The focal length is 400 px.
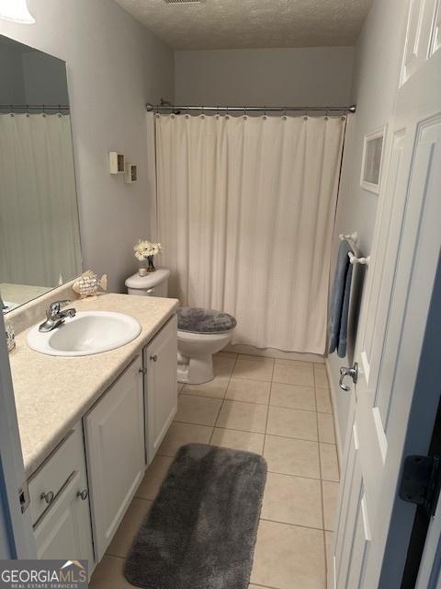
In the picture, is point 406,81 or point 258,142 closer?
point 406,81

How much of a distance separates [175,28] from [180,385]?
2528 millimetres

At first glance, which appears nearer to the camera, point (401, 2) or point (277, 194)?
point (401, 2)

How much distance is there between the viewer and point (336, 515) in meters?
1.50

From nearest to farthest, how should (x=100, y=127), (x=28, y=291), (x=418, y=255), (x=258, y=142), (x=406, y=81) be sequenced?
(x=418, y=255)
(x=406, y=81)
(x=28, y=291)
(x=100, y=127)
(x=258, y=142)

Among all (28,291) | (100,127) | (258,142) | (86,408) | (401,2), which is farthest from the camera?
(258,142)

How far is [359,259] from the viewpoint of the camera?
1696 millimetres

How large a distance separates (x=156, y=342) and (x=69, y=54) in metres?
1.46

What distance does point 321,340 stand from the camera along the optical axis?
325 cm

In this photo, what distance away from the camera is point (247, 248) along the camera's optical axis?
3.17 metres

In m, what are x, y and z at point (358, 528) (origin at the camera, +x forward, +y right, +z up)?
(1.05, 0.36, -0.61)

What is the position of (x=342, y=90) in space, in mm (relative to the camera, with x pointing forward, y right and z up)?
(3260, 991, 1656)

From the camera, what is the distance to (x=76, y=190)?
6.94ft

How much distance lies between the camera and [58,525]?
3.77 ft

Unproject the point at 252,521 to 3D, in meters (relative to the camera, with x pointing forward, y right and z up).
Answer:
(1.84, 0.15, -1.04)

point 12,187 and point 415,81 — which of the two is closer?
point 415,81

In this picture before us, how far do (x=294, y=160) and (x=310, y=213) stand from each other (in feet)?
1.32

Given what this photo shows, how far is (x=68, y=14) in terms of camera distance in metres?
1.92

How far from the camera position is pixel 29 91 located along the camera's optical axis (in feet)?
5.68

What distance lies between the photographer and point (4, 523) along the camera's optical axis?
2.25ft

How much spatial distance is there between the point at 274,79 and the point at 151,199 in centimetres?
145

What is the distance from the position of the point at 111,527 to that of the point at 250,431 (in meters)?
1.12

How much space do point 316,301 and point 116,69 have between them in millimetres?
2115
